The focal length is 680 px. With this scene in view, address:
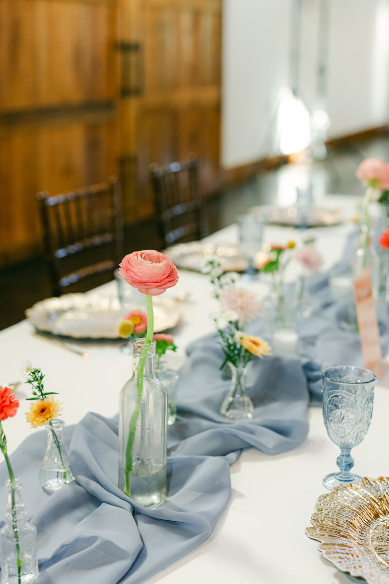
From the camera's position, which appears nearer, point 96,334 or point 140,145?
point 96,334

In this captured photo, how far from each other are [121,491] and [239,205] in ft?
18.3

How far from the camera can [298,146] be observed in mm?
9023

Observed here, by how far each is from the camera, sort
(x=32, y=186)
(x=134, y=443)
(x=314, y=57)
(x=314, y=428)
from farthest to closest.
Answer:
(x=314, y=57)
(x=32, y=186)
(x=314, y=428)
(x=134, y=443)

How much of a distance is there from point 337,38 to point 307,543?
9.73 meters

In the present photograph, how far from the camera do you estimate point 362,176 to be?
192 centimetres

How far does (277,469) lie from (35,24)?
12.9 ft

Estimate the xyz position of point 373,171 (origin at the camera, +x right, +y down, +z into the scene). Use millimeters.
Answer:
(492, -332, 1871)

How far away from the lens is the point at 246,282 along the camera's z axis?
2006 millimetres

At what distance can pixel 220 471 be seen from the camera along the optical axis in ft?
3.27

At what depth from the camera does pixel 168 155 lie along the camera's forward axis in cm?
602

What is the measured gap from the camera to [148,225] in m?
5.60

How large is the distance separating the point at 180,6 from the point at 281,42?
2431 millimetres

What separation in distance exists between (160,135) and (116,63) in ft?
2.73

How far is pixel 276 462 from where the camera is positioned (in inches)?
42.8

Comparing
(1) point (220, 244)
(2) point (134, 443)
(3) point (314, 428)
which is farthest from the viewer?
(1) point (220, 244)

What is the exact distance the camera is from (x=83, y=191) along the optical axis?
7.19 ft

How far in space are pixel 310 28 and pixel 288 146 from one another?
1.48 metres

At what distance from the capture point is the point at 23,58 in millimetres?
4227

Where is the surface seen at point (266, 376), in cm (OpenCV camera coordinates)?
(14, 16, 130)

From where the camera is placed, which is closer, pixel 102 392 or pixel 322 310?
pixel 102 392

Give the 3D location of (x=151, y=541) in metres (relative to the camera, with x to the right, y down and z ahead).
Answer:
(-0.06, 0.32, 0.88)

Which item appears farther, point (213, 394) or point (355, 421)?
point (213, 394)
